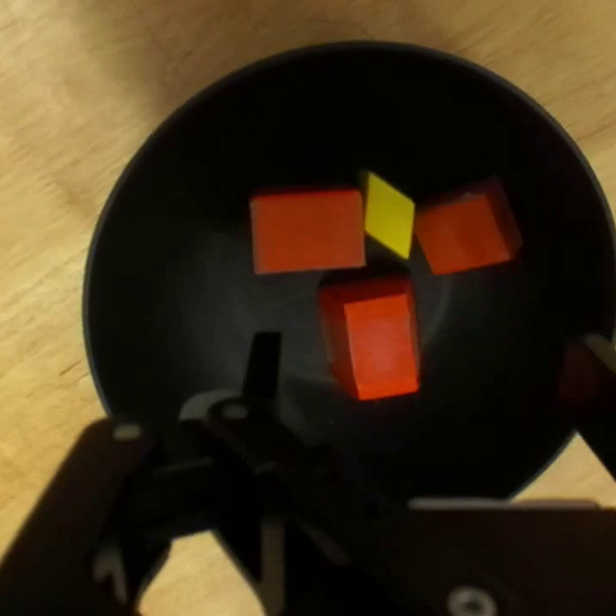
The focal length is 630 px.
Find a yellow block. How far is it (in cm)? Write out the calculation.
Position in the image: (389, 216)
Edges: (365, 216), (413, 216)
Size in pixels = 413 - 365 = 48 px
True size: about 1.7 cm
Depth = focal length * true size / size in pixels = 630 * 1.7 / 48 = 22.3 cm
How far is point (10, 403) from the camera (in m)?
0.274
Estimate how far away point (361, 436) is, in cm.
26.8
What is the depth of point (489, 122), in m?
0.200
